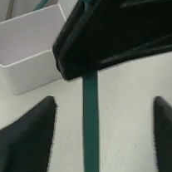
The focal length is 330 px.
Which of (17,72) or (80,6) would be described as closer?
(80,6)

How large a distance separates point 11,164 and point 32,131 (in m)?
0.019

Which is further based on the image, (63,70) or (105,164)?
(105,164)

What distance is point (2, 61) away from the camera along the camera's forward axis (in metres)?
0.440

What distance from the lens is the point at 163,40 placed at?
0.138m

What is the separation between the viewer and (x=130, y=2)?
128 millimetres

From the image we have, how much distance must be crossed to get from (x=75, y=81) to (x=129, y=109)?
83mm

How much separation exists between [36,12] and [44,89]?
0.107 metres

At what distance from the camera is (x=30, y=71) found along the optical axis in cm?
41.2

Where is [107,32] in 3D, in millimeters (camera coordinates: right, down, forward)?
(9, -22, 131)

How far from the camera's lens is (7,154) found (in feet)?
0.275

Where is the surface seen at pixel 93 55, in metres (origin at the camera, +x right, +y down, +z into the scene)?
(0.003, -0.013, 0.134)

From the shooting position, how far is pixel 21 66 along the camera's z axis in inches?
15.65

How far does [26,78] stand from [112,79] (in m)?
0.116

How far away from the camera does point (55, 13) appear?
0.413m

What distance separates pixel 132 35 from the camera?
135 mm
